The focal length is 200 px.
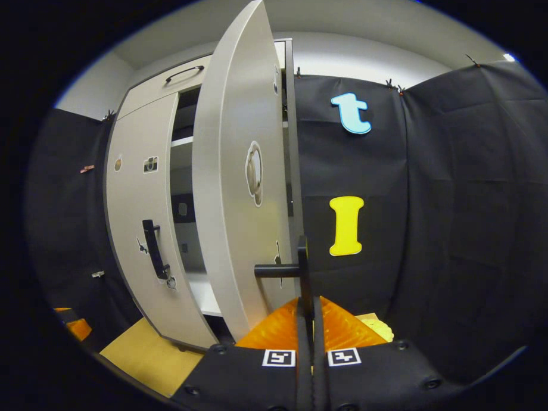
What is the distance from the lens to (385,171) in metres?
0.682

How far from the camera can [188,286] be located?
0.346 metres

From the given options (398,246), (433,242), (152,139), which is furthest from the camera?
(398,246)

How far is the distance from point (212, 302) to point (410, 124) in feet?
3.530

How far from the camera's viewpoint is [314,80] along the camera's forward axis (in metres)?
0.652

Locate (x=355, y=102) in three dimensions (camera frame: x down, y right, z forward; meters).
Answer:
(-0.504, 0.320, 0.645)

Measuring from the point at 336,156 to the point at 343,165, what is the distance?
4.8 cm

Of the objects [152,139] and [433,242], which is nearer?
[152,139]

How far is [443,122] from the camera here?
46.5 centimetres

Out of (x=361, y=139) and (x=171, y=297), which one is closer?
(x=171, y=297)

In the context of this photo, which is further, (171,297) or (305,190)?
(305,190)

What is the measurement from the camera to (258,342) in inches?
2.94

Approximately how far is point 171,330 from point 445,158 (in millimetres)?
1151

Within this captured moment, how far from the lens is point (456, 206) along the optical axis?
46.7 cm

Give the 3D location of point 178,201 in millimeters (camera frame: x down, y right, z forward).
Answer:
(-19, -357, 644)

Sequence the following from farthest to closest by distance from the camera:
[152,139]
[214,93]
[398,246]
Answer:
[398,246] > [152,139] > [214,93]

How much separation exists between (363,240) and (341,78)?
838mm

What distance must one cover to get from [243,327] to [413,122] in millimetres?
975

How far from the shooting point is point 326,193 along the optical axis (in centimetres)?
70.8

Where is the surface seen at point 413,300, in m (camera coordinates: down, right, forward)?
(0.524, 0.649, 0.621)

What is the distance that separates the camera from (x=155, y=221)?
0.320m

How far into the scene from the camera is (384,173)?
683 mm

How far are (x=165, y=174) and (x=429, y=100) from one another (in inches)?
39.08
